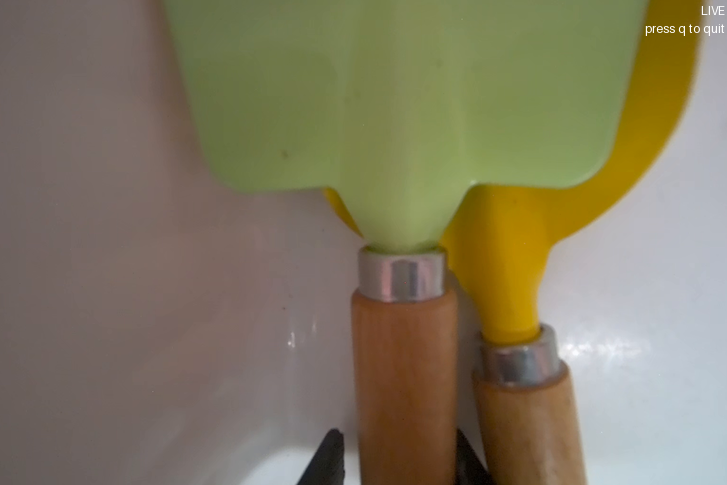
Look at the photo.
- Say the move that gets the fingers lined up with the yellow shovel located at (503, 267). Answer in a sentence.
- The offset is 2.3 centimetres to the right and 5.8 centimetres up.
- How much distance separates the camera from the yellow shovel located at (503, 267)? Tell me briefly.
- Looks like 6.7 centimetres.
